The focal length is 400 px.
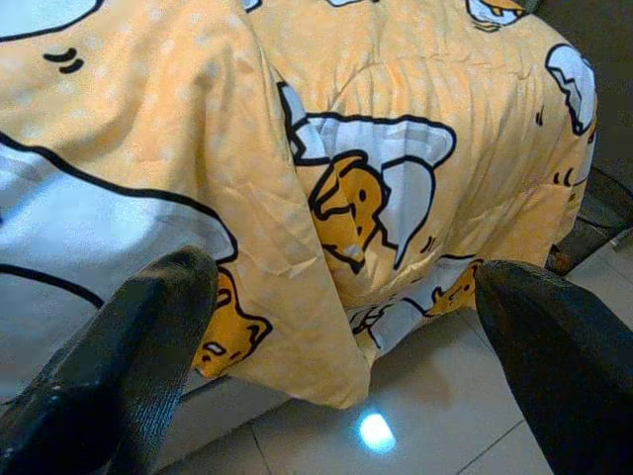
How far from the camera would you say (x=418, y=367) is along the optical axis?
2.693ft

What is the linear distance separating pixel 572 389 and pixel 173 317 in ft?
0.24

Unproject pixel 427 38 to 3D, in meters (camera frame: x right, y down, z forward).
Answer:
(0.129, -0.219, 0.454)

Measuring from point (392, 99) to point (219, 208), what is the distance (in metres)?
0.20

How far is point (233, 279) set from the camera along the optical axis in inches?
12.79

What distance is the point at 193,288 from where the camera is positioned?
90mm

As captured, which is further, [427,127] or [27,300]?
[427,127]

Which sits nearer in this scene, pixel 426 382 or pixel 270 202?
pixel 270 202

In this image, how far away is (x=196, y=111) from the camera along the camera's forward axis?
27.7 centimetres

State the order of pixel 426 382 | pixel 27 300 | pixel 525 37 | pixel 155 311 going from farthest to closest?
pixel 426 382, pixel 525 37, pixel 27 300, pixel 155 311

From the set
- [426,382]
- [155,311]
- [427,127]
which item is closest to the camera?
[155,311]

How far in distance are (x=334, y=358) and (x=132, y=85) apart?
28.4 cm

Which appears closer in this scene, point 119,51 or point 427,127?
point 119,51

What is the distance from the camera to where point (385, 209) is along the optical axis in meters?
0.38

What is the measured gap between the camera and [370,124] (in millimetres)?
363

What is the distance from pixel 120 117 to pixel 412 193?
0.26 meters

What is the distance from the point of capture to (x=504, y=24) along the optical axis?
0.53 m

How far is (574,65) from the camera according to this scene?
51.7 centimetres

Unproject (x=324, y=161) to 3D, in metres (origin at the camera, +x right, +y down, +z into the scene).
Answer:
(0.008, -0.056, 0.323)

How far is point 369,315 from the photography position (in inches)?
20.04

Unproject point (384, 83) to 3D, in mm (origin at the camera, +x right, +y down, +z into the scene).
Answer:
(67, -142, 386)

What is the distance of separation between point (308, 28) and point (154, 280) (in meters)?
0.40

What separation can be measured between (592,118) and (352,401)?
1.625 feet
